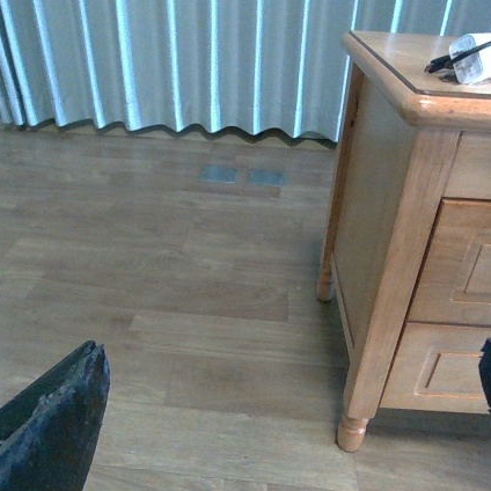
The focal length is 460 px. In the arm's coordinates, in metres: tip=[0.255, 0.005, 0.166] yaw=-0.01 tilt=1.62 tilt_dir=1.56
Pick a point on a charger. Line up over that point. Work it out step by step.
Charger: pixel (477, 58)
Where the gripper would land: below the image
Gap right in the image ~ 0.184 m
Gap up in the image ~ 0.337 m
Image right, in the arm's axes = (cos(yaw), sin(yaw)) = (cos(-0.01), sin(-0.01)) = (1.000, -0.010)
Image up, in the arm's axes = (-sin(yaw), cos(yaw)) = (0.010, 1.000)
Move = gap right * image right + gap up * image up = 0.184 * (1.000, -0.010) + 0.337 * (0.010, 1.000) = (0.187, 0.335) m
New position = tip + move = (0.255, 0.005) + (0.187, 0.335) = (0.442, 0.340) m
Distance to move = sqrt(0.187**2 + 0.335**2) = 0.384 m
Already lined up (within 0.02 m)? 0.384 >= 0.02, so no
